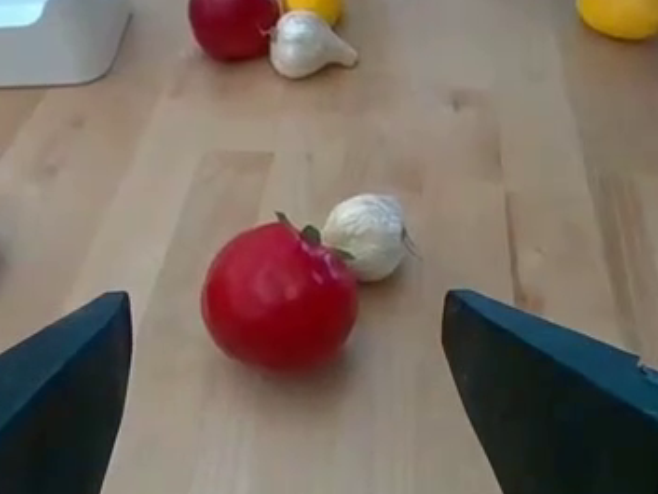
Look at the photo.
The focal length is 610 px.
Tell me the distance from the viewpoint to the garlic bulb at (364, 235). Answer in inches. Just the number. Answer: 11.9
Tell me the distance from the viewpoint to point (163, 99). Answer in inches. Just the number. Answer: 16.9
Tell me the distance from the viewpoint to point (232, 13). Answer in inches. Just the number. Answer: 16.8
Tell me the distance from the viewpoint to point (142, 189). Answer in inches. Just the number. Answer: 14.6
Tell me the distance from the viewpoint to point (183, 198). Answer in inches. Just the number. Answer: 14.4
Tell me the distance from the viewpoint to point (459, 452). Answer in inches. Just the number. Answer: 10.9
